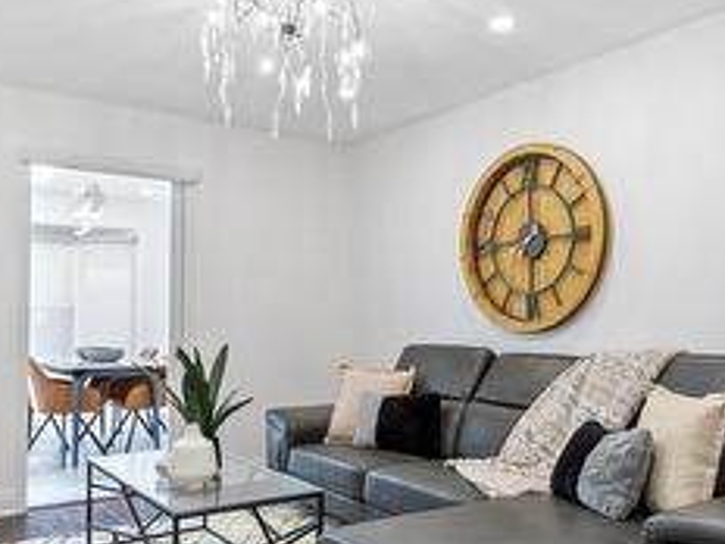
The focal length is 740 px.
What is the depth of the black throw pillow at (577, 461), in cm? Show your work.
Edges: (594, 420), (559, 499)
Real span: about 33.5 cm
Span in pixels = sqrt((594 - 559)^2 + (499 - 420)^2) = 86 px
Depth = focal length * real span / span in pixels = 740 * 33.5 / 86 = 288.3 cm
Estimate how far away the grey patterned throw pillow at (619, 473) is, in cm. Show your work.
Edges: (618, 430), (618, 520)
Real span: about 32.4 cm
Span in pixels = 520 - 430 = 90 px
Depth = focal length * real span / span in pixels = 740 * 32.4 / 90 = 266.4 cm
